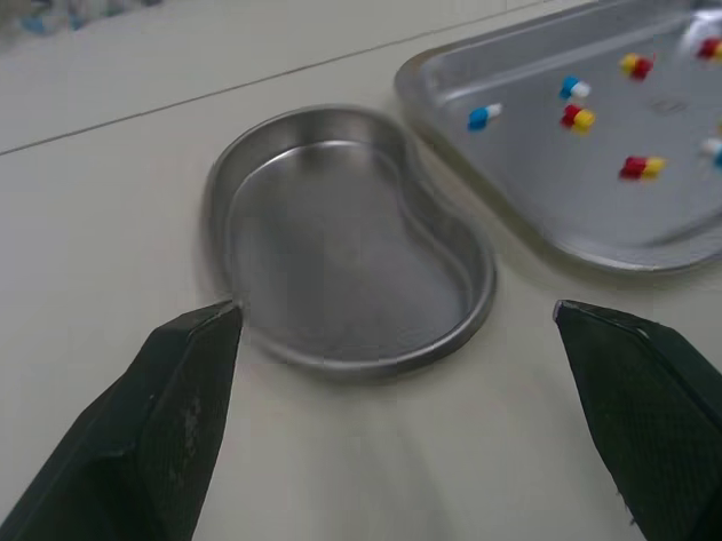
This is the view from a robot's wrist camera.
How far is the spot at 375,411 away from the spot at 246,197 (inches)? 5.4
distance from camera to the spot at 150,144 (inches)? 11.6
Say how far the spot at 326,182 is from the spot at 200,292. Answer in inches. 3.6
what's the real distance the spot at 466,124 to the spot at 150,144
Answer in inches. 8.1
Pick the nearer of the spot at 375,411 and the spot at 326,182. spot at 375,411
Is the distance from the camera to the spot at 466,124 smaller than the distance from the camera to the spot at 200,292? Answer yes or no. No.
